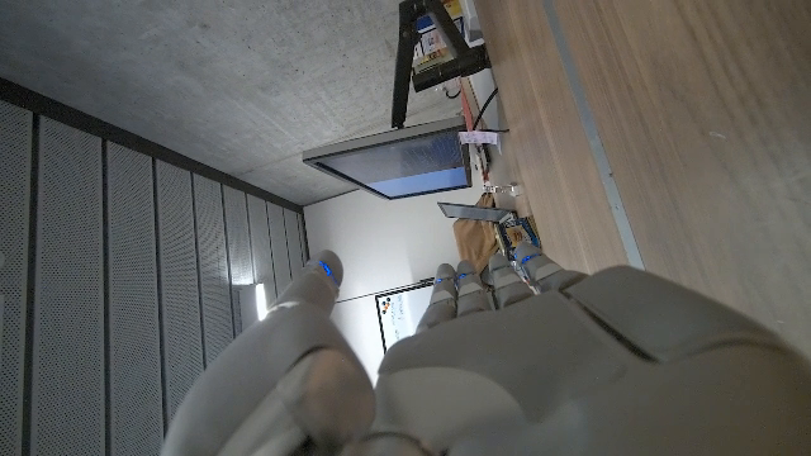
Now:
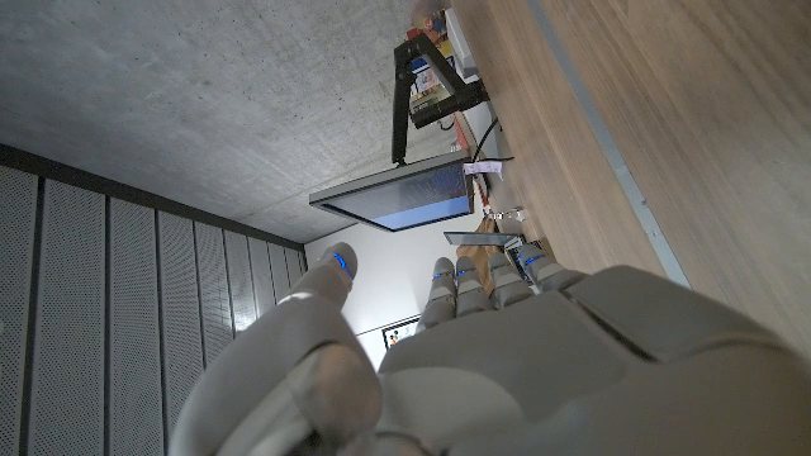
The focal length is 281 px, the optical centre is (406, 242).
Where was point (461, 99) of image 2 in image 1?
[463, 64]
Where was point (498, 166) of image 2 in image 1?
[494, 137]
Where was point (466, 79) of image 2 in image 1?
[471, 42]
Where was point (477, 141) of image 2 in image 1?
[479, 110]
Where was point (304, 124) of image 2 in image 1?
[306, 80]
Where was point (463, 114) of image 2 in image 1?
[469, 82]
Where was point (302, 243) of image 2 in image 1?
[301, 205]
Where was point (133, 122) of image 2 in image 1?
[128, 62]
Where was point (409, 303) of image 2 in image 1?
[405, 274]
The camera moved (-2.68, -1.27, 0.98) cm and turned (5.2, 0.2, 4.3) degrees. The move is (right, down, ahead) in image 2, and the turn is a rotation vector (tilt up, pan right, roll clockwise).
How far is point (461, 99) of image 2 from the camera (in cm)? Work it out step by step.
Same point in image 1: (463, 64)
Lens distortion: small, but non-square pixels can throw off triangulation
Depth by eye ≈ 63.5 cm
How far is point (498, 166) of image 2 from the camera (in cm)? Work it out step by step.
Same point in image 1: (494, 137)
Lens distortion: small, but non-square pixels can throw off triangulation
Depth by eye ≈ 58.6 cm
